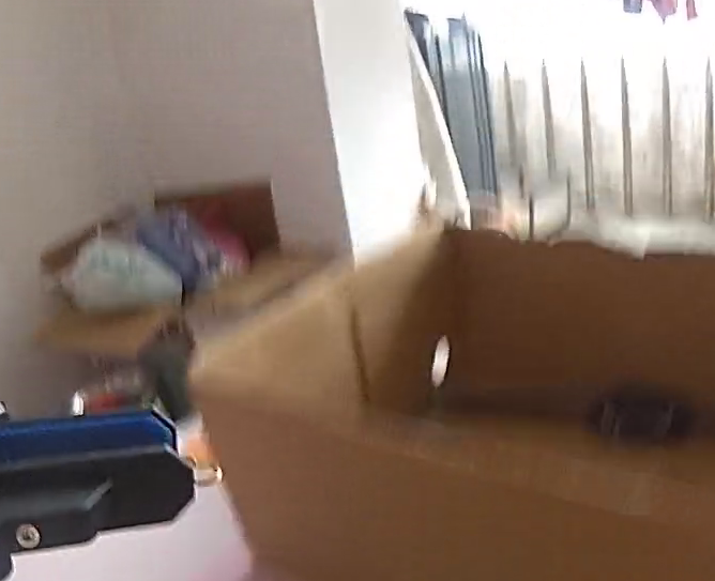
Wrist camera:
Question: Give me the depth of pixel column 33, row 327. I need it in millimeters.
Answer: 1331 mm.

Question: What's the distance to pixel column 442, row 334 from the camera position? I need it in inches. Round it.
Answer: 16 in.

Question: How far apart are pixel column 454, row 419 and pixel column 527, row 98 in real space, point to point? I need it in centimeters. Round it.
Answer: 220 cm.

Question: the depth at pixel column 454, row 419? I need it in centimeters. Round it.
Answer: 38 cm.

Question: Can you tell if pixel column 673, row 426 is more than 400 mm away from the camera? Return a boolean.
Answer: False

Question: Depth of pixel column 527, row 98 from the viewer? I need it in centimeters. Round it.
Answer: 235 cm.

